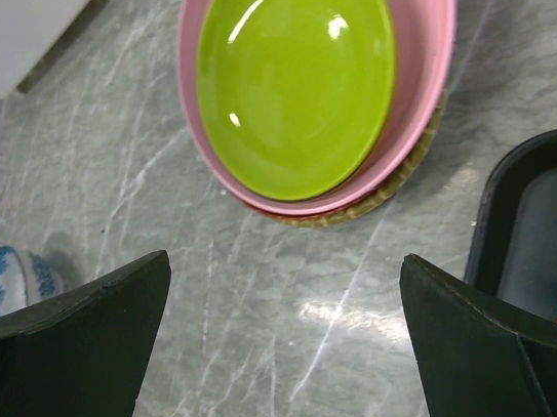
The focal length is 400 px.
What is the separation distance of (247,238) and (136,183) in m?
0.164

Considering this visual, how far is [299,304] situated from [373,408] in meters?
0.086

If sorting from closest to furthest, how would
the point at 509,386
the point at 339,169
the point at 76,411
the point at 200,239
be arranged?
1. the point at 509,386
2. the point at 76,411
3. the point at 339,169
4. the point at 200,239

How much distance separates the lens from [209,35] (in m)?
0.277

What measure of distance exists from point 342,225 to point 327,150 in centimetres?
6.4

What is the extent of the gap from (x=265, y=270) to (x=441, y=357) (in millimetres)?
223

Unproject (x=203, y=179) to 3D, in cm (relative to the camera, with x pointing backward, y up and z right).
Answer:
(-36.6, 2.6, -6.7)

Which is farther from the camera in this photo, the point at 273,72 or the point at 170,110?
the point at 170,110

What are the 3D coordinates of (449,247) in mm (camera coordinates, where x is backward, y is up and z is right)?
(-234, -23, 102)

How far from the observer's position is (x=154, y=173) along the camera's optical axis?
0.411m

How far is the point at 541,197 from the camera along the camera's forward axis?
0.668ft

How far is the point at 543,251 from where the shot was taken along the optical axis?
202 millimetres

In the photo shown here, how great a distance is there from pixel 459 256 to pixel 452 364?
0.149 meters

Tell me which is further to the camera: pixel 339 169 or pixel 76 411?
pixel 339 169

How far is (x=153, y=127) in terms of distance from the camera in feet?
1.358

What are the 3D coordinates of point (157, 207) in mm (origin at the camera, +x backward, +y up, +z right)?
(-405, 1, -120)

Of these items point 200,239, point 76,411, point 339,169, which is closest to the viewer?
point 76,411

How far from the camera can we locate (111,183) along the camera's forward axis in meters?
0.457

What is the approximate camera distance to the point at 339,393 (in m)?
0.276

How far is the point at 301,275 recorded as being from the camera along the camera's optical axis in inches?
11.72

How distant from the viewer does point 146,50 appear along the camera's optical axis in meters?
0.425

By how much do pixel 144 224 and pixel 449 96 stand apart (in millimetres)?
312

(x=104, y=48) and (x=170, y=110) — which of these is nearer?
(x=170, y=110)
